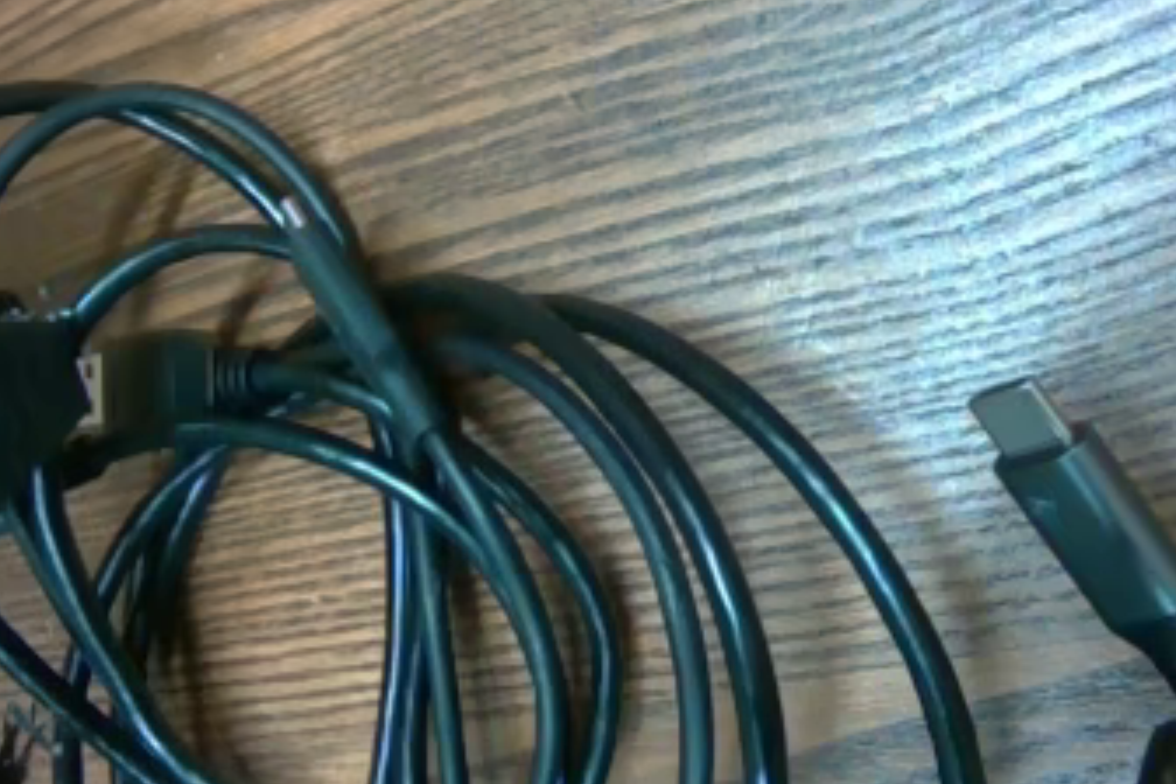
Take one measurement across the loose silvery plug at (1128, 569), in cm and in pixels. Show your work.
Real size ≈ 1.0 cm
Edges: (1089, 597), (1169, 541)
Size in pixels = √((1169 - 1089)² + (597 - 541)²) = 98 px
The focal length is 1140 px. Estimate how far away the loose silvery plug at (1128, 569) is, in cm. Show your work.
Depth = focal length · real size / size in pixels = 1140 · 1.0 / 98 = 11.6 cm
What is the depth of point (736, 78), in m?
0.16
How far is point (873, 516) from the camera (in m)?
0.15
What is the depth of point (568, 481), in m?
0.17
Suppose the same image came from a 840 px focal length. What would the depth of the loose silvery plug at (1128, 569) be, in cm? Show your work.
Depth = focal length · real size / size in pixels = 840 · 1.0 / 98 = 8.6 cm
